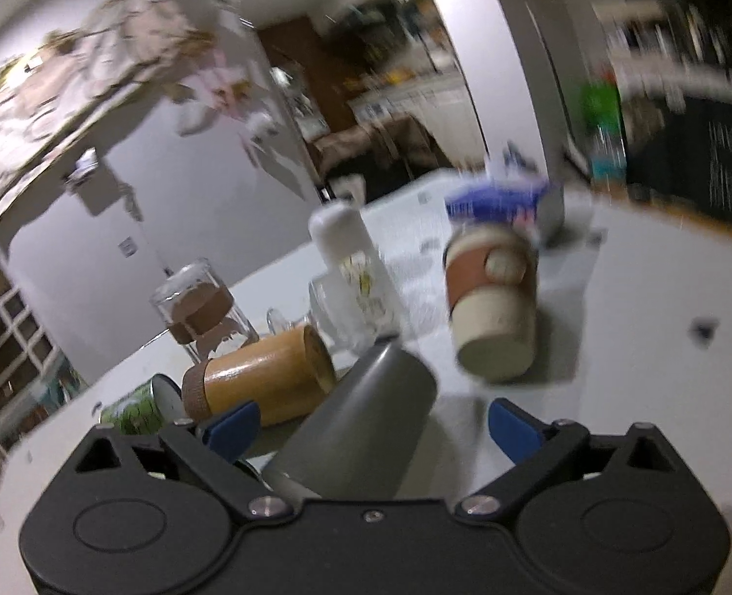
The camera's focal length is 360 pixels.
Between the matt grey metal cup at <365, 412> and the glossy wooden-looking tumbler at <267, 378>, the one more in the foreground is the matt grey metal cup.
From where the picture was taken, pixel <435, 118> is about 209 centimetres away.
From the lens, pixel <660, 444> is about 6 centimetres away.
